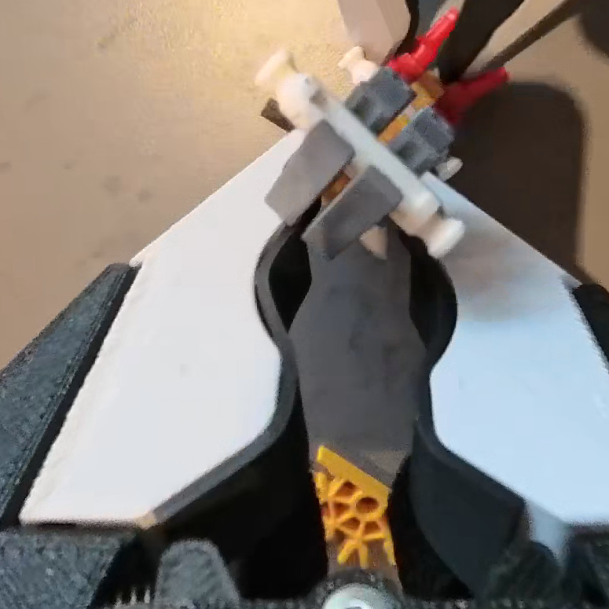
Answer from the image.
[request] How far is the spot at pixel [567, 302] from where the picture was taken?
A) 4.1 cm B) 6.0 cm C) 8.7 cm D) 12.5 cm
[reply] C
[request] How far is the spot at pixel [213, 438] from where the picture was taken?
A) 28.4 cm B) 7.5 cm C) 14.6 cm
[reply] B
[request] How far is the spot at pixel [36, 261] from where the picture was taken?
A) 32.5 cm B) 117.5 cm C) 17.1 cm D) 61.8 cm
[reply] C
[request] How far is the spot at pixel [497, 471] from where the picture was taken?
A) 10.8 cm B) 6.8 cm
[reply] B
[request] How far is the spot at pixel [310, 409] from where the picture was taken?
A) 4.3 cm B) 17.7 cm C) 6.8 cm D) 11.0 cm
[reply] B
